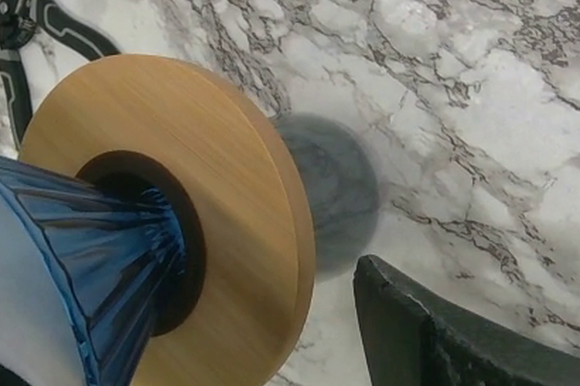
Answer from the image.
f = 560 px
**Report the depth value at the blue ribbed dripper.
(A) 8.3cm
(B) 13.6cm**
(B)

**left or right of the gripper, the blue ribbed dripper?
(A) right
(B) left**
(B)

